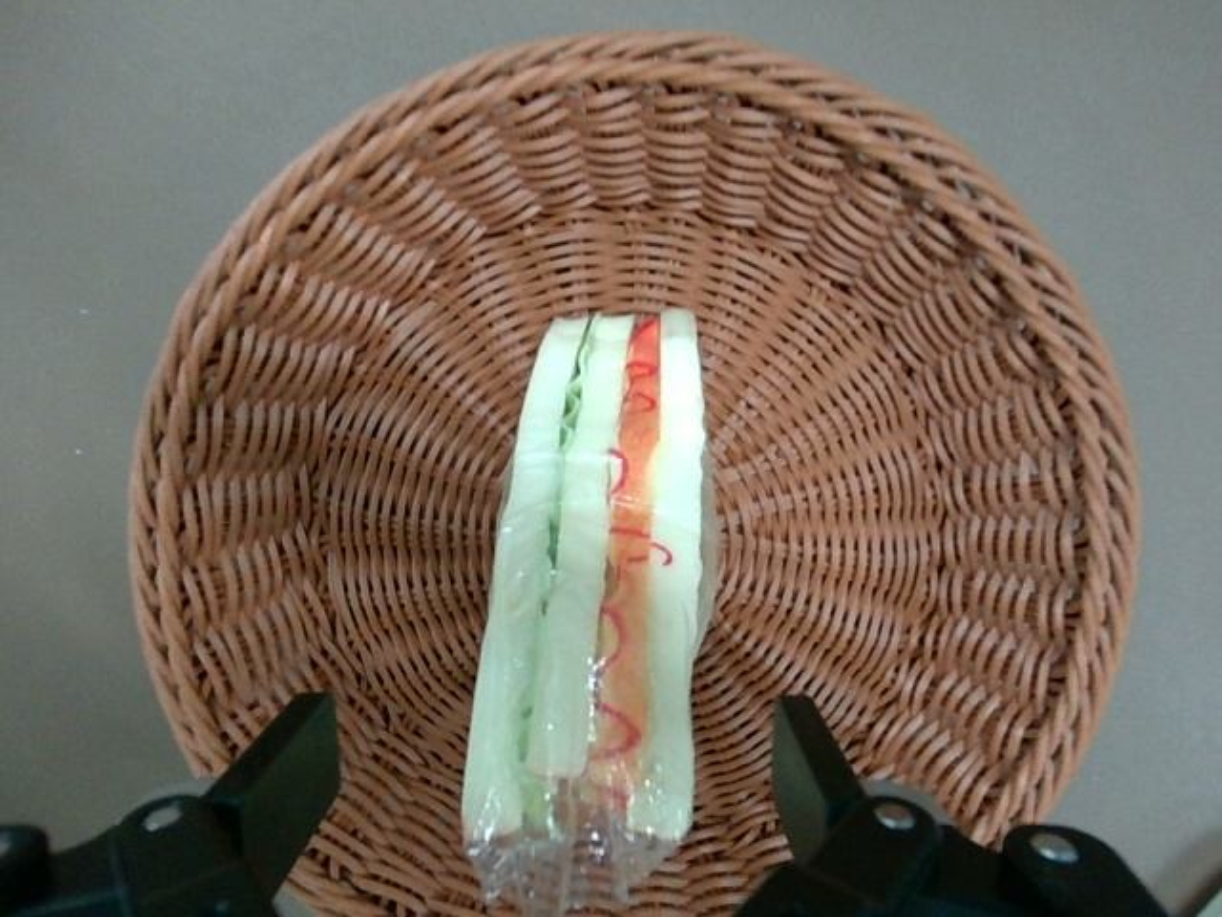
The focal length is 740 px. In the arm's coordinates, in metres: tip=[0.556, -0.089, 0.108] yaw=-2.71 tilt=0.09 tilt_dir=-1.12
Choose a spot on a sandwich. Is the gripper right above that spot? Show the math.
Sandwich: at (598, 595)
Spot straight below the gripper: (561, 705)
Offset right in the image ≈ 0.009 m
Offset up in the image ≈ 0.024 m
Image right, in the arm's axes = (cos(yaw), sin(yaw)) = (cos(-2.71), sin(-2.71)) = (-0.908, -0.418)
Image up, in the arm's axes = (-sin(yaw), cos(yaw)) = (0.418, -0.908)
Move = offset right × image right + offset up × image up = 0.009 × (-0.908, -0.418) + 0.024 × (0.418, -0.908) = (0.002, -0.026) m
Goal = tip + move = (0.556, -0.089) + (0.002, -0.026) = (0.558, -0.115) m
Length of the move = √(0.002² + (-0.026)²) = 0.026 m
Lined up (within 0.02 m)? 0.026 ≥ 0.02, so no
